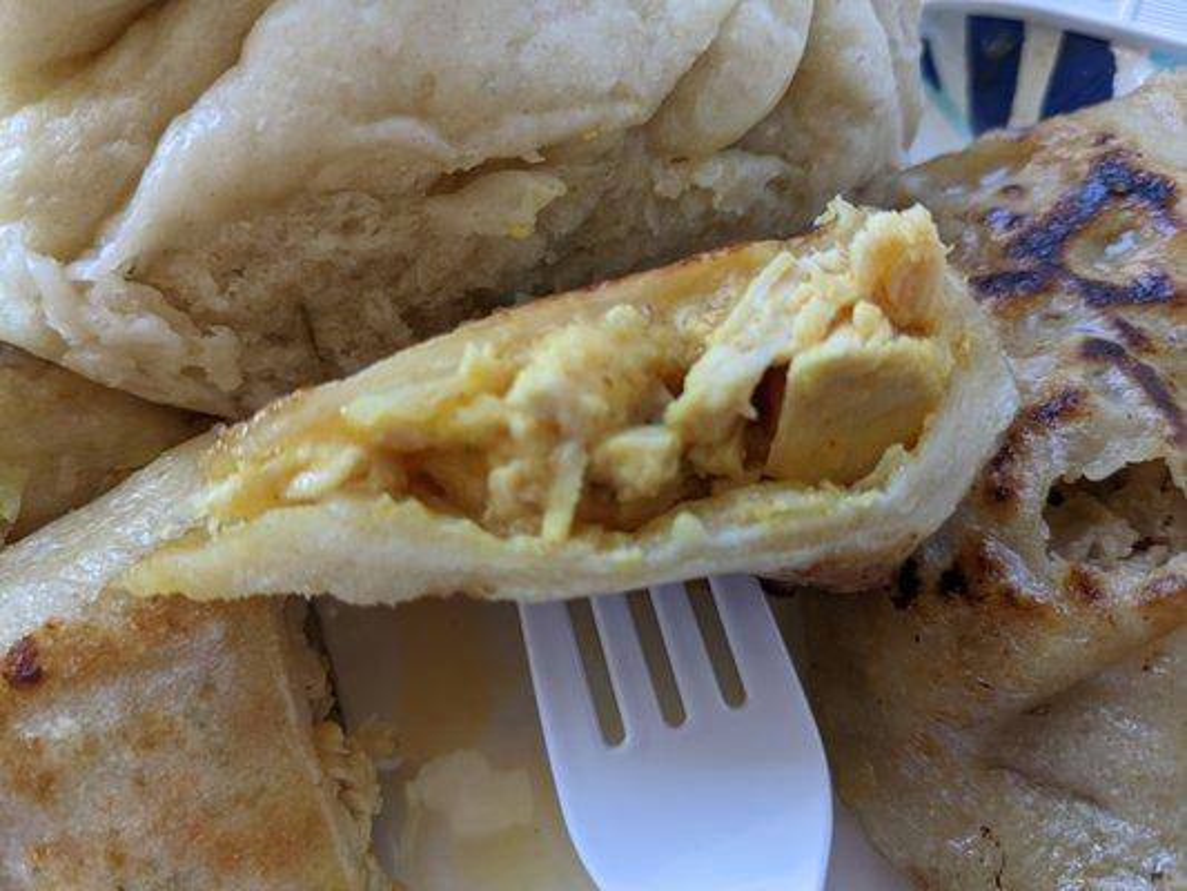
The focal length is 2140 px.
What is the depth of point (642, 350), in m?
0.18
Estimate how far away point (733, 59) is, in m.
0.20
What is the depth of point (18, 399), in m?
0.21
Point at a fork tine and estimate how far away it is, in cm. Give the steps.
Location: (560, 680)
Edges: (540, 604), (580, 756)
Size in pixels = √((580 − 540)² + (756 − 604)²) = 157 px
True size ≈ 1.6 cm
Depth = focal length × true size ÷ size in pixels = 2140 × 1.6 ÷ 157 = 21.8 cm
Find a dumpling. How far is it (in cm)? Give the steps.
Location: (624, 435)
Edges: (123, 582), (998, 355)
Size in pixels = √((998 − 123)² + (582 − 355)²) = 904 px
True size ≈ 7.4 cm
Depth = focal length × true size ÷ size in pixels = 2140 × 7.4 ÷ 904 = 17.5 cm
